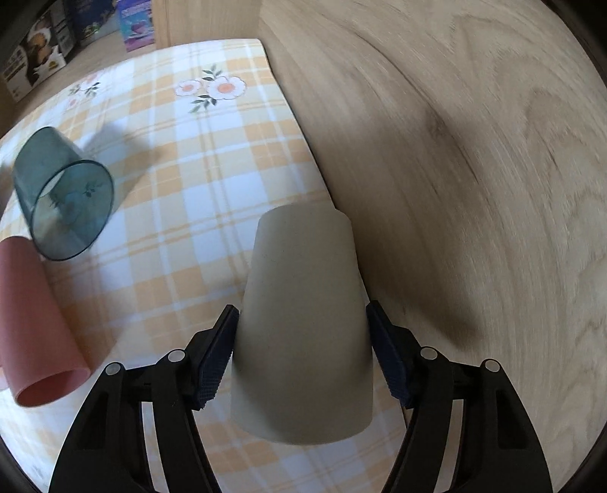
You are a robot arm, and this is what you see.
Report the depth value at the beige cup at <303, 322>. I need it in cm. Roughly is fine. 8 cm
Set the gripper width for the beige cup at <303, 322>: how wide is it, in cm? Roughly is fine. 5 cm
